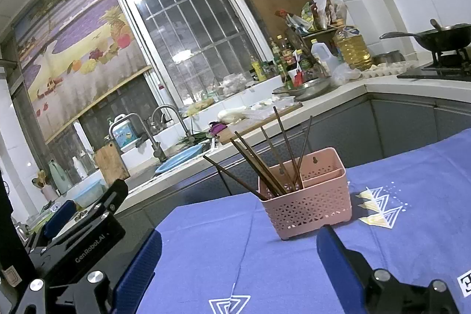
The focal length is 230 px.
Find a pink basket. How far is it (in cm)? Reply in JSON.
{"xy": [322, 202], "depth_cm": 38.5}
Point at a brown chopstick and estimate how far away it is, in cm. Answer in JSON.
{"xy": [262, 197], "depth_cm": 41.2}
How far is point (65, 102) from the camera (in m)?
1.251
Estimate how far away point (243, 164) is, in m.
0.896
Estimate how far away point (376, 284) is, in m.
0.063
